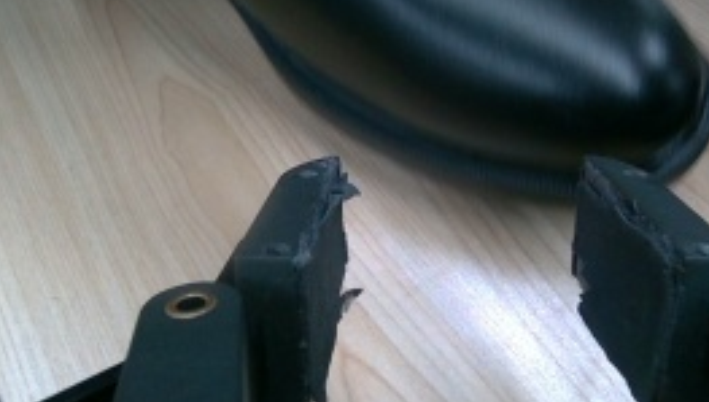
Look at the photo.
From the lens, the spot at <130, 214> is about 8 inches away.
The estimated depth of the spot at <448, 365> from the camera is 6 inches.
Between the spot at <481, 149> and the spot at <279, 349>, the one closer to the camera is the spot at <279, 349>.
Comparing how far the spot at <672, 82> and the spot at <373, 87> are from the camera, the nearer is the spot at <672, 82>.
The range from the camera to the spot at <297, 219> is 3 inches.
